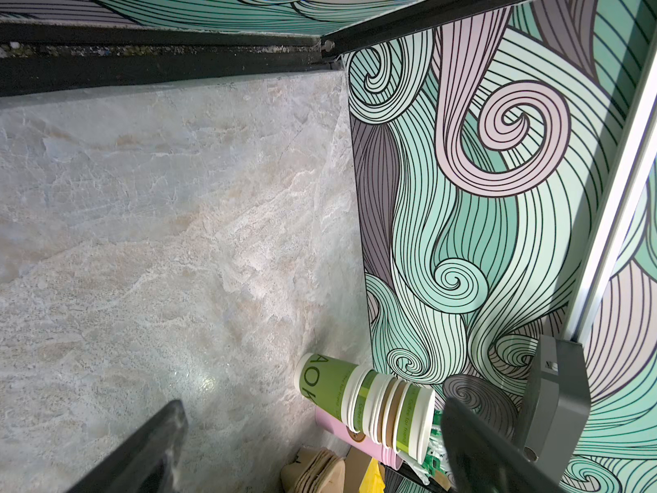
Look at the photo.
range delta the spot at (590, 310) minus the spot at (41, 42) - 27.2 centimetres
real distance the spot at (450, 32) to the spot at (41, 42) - 47.8 centimetres
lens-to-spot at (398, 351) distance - 77.8 centimetres
